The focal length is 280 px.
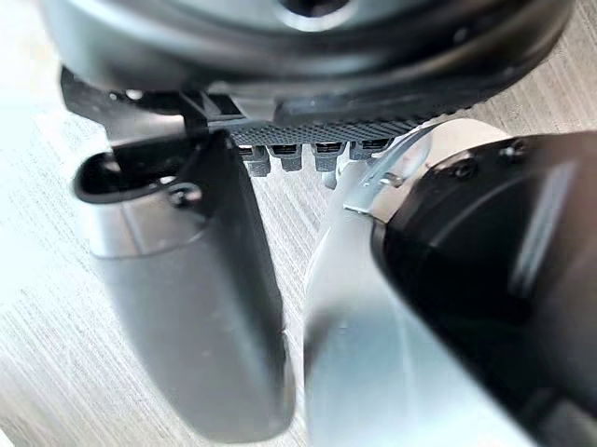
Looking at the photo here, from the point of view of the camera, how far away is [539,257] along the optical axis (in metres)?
0.070

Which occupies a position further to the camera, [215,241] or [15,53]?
[15,53]

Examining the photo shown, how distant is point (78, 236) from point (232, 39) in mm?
884

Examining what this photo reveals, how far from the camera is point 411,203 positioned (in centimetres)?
10.5

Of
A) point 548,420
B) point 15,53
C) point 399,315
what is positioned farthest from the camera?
point 15,53

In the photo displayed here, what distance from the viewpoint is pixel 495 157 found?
0.311 ft

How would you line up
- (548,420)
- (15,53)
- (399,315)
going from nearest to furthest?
(548,420), (399,315), (15,53)

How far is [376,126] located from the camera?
0.069m

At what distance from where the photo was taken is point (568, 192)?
0.074 meters

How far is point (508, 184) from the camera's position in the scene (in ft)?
0.276

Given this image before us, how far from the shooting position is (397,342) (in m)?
0.063

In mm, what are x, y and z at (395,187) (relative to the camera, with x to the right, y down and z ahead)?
(38, -17, 117)

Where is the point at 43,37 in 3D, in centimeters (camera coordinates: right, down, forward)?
(-12.2, -8.9, 12.9)

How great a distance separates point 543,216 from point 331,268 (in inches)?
2.44

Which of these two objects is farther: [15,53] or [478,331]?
[15,53]

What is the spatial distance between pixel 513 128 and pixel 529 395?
0.656 meters

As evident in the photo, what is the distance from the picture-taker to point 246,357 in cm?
6.2

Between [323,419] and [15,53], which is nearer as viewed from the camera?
[323,419]

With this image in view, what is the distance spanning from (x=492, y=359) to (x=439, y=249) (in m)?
0.039

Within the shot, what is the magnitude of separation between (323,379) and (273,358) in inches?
0.74

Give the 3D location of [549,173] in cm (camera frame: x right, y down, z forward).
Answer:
(6.6, -1.5, 7.6)

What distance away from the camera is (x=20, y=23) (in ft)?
0.406

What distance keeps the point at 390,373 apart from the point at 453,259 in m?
0.038
